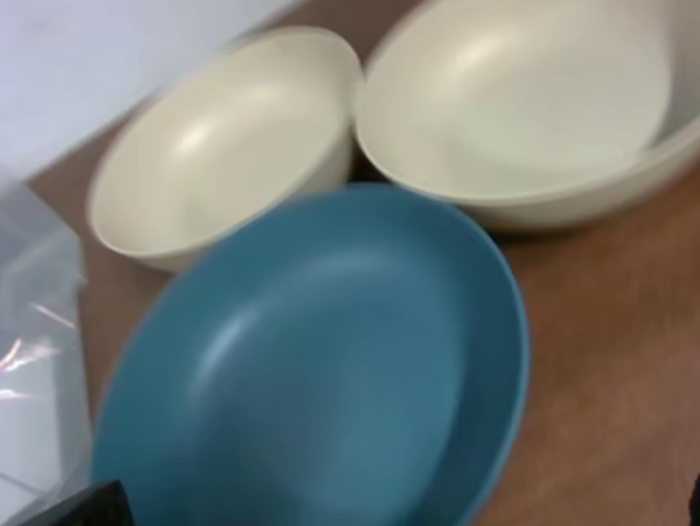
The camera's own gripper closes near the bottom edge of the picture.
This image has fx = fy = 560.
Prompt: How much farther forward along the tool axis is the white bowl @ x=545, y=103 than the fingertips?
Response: 11.0 in

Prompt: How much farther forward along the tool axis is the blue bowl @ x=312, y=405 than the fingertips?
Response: 6.1 in

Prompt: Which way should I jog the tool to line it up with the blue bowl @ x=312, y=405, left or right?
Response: left

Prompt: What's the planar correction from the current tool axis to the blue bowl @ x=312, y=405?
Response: left: 1.7 in and down: 3.3 in

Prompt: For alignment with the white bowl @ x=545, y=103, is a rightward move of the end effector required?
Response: yep

